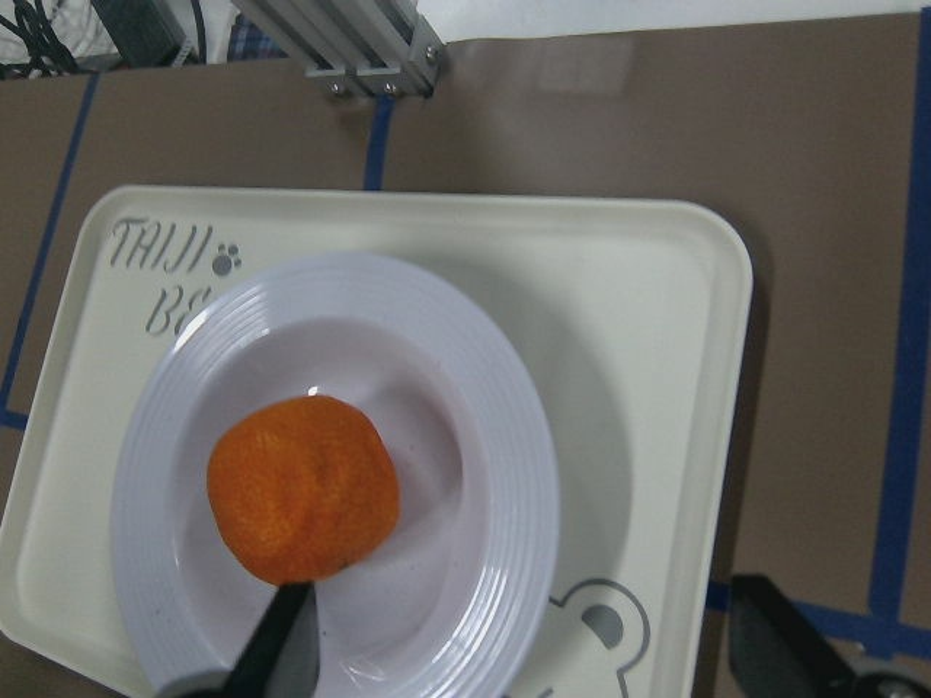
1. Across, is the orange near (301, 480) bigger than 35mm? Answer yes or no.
Yes.
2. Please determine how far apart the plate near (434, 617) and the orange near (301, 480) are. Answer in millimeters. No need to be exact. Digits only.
85
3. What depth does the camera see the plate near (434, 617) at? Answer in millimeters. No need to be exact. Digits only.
277
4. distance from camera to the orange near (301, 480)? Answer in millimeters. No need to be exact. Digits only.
245
